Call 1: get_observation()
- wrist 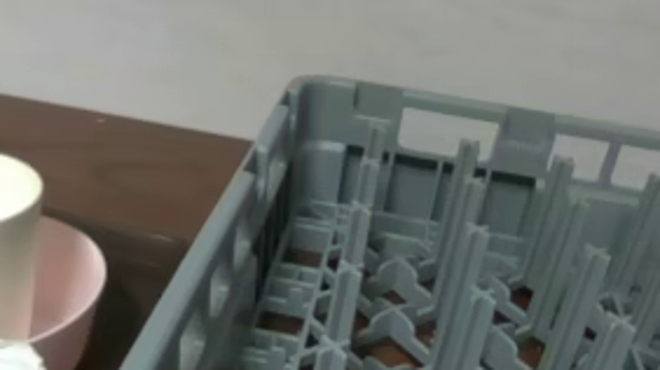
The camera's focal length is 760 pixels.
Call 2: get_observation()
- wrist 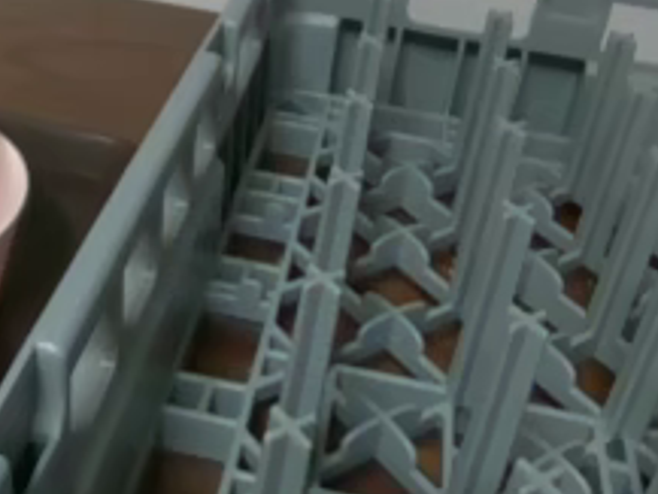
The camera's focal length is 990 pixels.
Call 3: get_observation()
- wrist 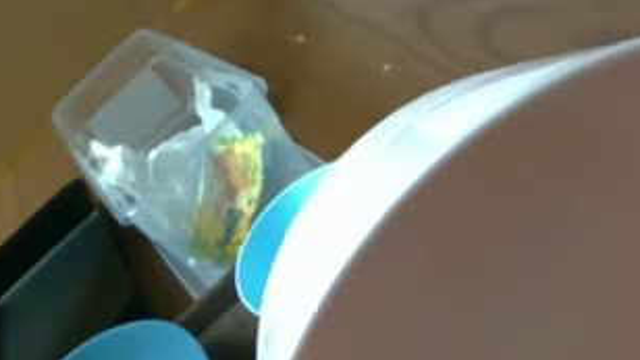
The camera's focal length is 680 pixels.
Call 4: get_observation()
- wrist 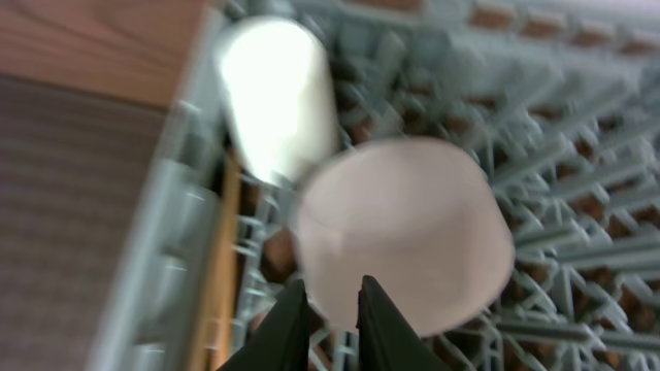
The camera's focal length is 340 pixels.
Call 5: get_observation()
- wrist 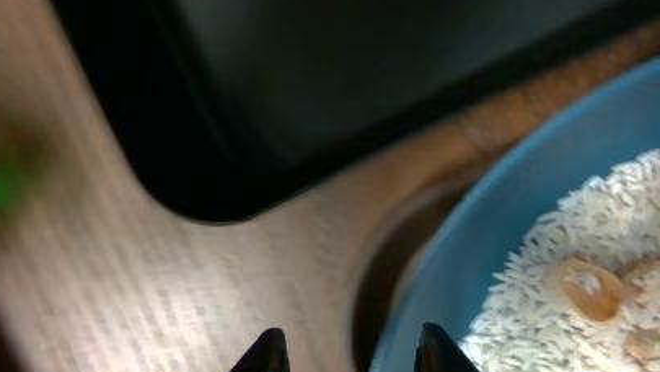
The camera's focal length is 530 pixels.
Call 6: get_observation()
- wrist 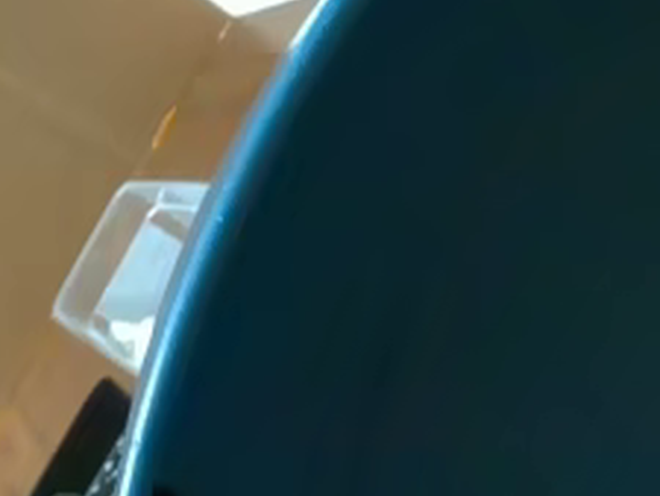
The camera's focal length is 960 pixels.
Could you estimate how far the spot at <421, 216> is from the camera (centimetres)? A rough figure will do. Roughly 12 cm from the viewpoint.
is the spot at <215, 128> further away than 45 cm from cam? yes
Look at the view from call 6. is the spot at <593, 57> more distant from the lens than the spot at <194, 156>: no
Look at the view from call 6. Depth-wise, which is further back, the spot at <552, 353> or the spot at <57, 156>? It would be the spot at <57, 156>.
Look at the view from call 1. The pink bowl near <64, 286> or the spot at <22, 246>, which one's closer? The nearer one is the spot at <22, 246>.
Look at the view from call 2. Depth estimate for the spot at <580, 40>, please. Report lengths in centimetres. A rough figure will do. About 47 cm from the camera.
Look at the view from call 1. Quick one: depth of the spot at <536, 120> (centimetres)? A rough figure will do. I'd estimate 47 cm.
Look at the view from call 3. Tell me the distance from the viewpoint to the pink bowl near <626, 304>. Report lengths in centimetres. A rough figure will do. Estimated at 15 cm.
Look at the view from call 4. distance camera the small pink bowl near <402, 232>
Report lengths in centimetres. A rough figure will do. Depth: 16 cm.
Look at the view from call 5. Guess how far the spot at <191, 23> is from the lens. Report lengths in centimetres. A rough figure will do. The camera is 16 cm from the spot at <191, 23>.
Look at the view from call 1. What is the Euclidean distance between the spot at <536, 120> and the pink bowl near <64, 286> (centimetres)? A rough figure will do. Just about 29 cm.
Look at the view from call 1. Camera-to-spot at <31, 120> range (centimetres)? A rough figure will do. Roughly 61 cm from the viewpoint.
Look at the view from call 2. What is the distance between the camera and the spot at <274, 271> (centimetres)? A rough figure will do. 39 cm or so.
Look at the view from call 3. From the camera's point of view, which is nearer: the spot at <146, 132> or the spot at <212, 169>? Pretty sure it's the spot at <212, 169>.
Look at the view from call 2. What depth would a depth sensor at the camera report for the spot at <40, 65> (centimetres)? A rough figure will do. The spot at <40, 65> sits about 52 cm away.
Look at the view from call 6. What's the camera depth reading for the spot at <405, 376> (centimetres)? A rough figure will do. It's 12 cm away.
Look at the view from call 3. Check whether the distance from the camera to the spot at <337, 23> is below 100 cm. yes
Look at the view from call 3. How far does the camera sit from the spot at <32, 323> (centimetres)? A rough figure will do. Around 61 cm.
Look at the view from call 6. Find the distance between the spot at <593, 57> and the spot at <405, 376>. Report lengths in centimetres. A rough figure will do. ~4 cm
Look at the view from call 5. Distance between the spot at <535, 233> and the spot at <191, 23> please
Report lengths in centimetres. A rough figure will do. About 12 cm, straight-line.
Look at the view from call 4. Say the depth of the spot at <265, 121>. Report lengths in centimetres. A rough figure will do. Depth: 19 cm.
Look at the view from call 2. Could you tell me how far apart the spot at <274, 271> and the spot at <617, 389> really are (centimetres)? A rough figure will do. Best guess: 13 cm.
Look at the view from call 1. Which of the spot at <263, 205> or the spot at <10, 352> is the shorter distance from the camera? The spot at <10, 352> is nearer.
